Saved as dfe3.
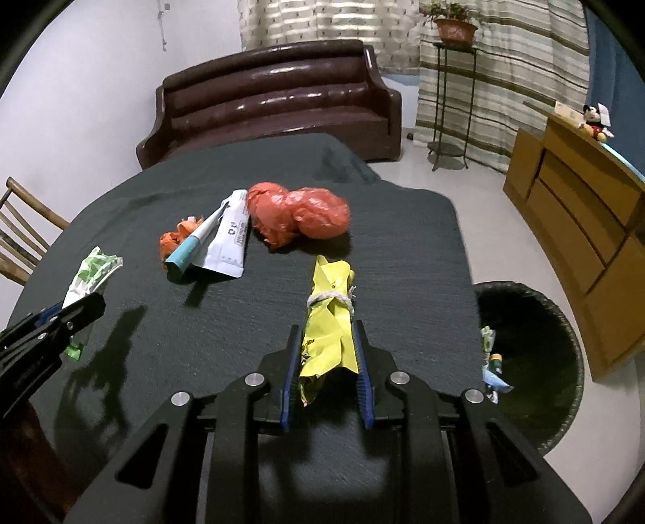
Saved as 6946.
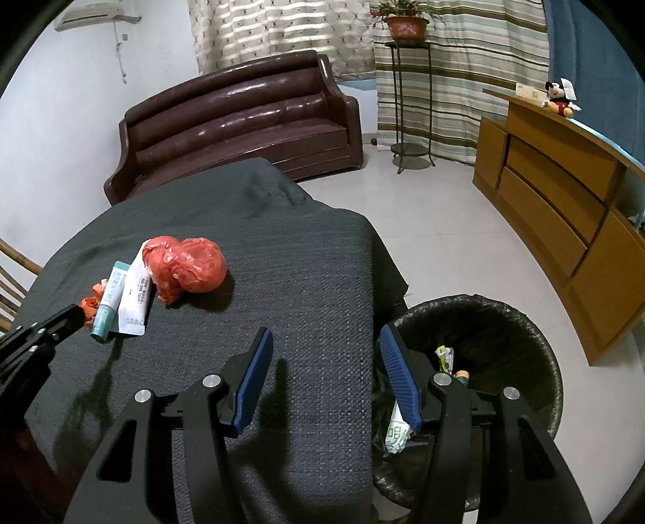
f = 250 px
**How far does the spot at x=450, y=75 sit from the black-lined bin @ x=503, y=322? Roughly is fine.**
73 inches

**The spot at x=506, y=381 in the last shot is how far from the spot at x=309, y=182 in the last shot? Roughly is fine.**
63 inches

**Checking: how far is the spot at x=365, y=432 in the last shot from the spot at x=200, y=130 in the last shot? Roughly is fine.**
85 inches

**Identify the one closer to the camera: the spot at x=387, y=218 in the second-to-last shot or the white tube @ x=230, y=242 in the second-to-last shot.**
the white tube @ x=230, y=242 in the second-to-last shot

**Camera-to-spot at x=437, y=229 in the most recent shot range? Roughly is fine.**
44 inches

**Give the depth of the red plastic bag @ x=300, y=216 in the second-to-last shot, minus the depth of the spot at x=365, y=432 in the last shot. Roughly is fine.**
3 inches

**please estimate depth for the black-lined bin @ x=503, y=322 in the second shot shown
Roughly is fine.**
9 inches

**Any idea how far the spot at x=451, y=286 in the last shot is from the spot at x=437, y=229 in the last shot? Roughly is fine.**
14 inches

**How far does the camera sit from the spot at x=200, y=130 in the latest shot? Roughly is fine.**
61 inches

